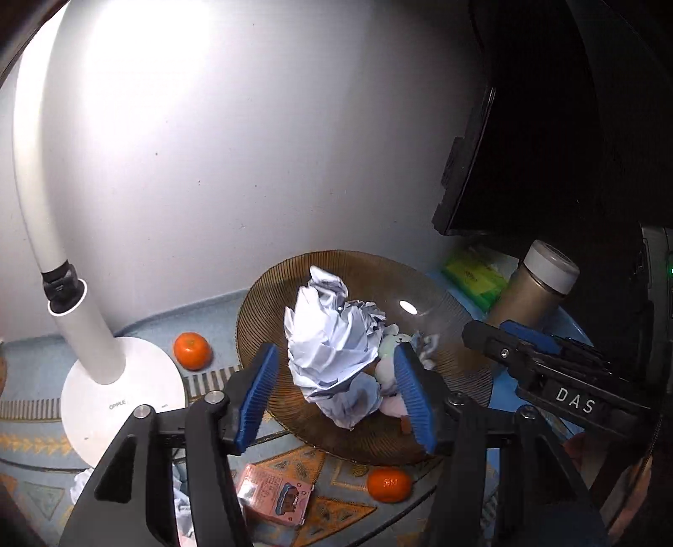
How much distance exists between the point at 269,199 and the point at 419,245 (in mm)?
287

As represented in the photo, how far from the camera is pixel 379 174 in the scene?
0.984 feet

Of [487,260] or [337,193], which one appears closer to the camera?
[337,193]

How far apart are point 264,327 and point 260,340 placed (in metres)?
0.018

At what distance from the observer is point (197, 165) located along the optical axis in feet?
0.631

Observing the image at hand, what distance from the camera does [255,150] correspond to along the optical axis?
212mm

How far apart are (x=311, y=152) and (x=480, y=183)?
17.9cm

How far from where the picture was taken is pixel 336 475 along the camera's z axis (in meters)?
0.187

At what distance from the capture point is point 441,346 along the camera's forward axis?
0.303 m

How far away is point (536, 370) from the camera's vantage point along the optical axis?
87 mm

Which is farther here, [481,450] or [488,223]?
[488,223]

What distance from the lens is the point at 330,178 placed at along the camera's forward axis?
27.3 centimetres

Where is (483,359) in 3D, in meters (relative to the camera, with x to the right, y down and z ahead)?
(0.167, 0.087, 0.243)

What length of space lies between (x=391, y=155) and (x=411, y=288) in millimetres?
179

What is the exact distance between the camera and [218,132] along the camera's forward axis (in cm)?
18.4

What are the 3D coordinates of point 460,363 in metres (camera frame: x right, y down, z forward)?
(0.151, 0.098, 0.270)

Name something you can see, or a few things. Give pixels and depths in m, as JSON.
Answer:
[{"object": "pink box", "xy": [275, 498], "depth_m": 0.145}]

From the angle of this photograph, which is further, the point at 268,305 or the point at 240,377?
the point at 268,305
